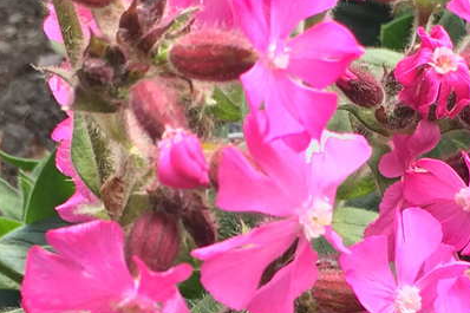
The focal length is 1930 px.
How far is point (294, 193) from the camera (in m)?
0.34
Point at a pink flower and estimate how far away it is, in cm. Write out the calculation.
Location: (286, 223)
Opposite edges: (241, 306), (326, 132)
Apparent span = sqrt((326 - 241)^2 + (306 - 132)^2) = 194 px
Physical span ≈ 3.5 cm
Depth = focal length * physical span / apparent span = 1930 * 3.5 / 194 = 34.8 cm
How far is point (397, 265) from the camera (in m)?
0.37
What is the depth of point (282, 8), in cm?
35.0
